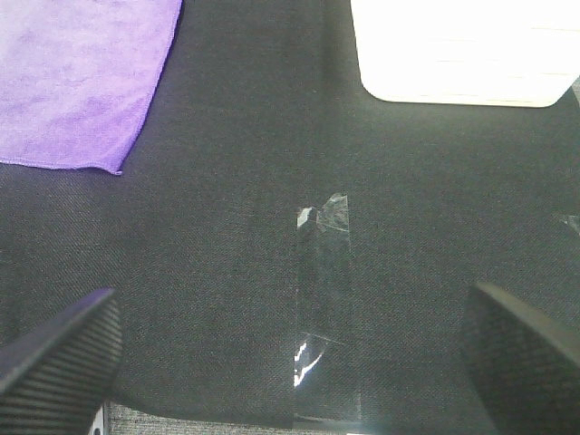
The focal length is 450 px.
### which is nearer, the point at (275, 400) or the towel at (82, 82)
The point at (275, 400)

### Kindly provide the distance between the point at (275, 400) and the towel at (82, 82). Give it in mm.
361mm

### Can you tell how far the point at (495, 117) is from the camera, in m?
0.470m

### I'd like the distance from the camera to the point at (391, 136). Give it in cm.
44.8cm

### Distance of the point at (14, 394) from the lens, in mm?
75mm

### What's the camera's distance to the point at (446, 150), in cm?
44.1cm

